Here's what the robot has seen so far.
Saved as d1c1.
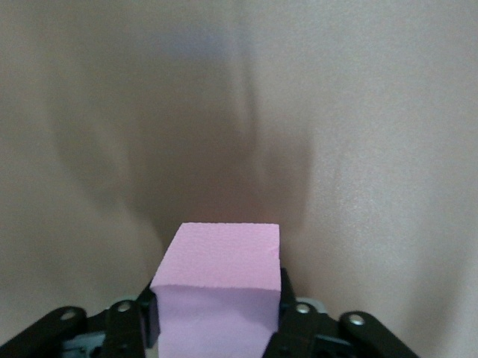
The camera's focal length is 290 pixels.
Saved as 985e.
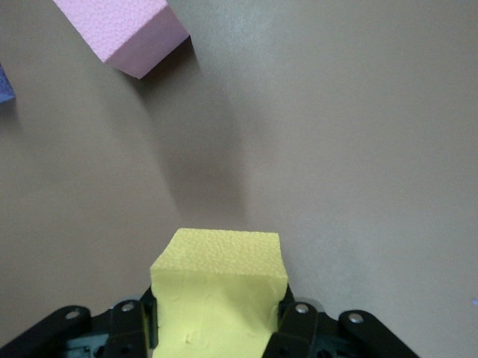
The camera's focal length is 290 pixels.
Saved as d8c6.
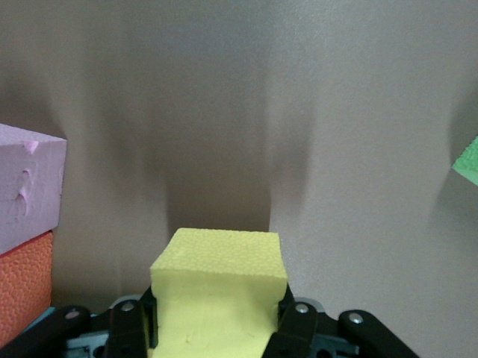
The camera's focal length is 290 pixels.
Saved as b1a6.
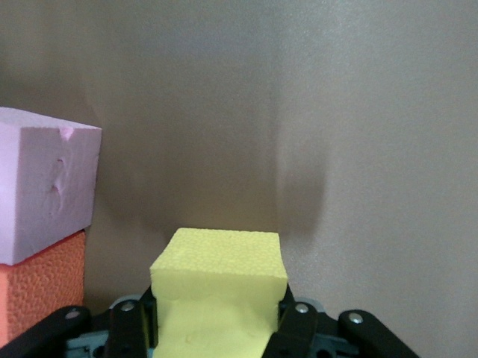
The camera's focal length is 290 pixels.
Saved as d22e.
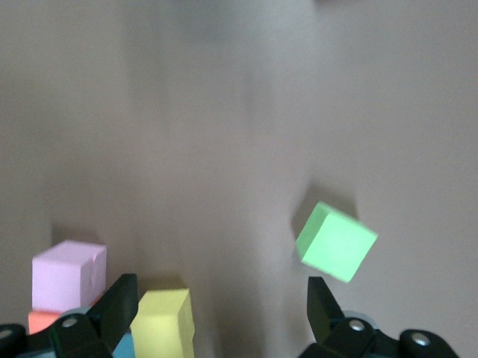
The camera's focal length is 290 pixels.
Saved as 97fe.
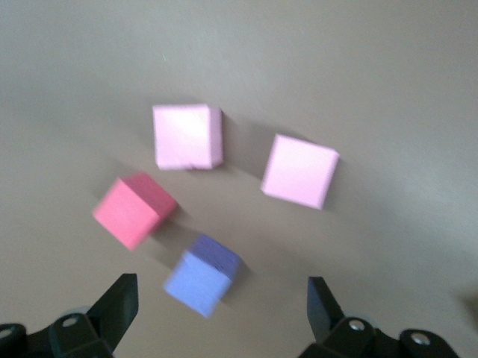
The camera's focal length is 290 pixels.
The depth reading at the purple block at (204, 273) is 13.0 inches.
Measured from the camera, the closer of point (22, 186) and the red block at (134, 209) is the red block at (134, 209).
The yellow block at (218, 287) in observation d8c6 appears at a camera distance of 4.7 inches.
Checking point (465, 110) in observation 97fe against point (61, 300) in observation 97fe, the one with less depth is point (465, 110) in observation 97fe.
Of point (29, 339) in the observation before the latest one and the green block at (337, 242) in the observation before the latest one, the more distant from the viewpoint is the green block at (337, 242) in the observation before the latest one.
